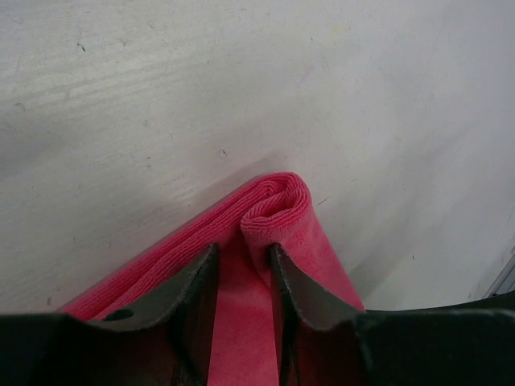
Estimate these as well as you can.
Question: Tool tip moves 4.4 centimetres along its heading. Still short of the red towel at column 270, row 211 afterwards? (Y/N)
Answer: N

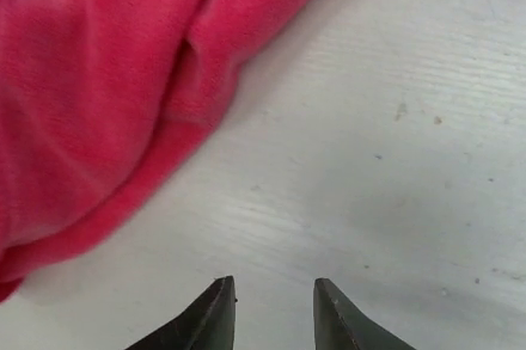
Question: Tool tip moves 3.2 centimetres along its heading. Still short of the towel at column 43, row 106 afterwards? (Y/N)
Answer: Y

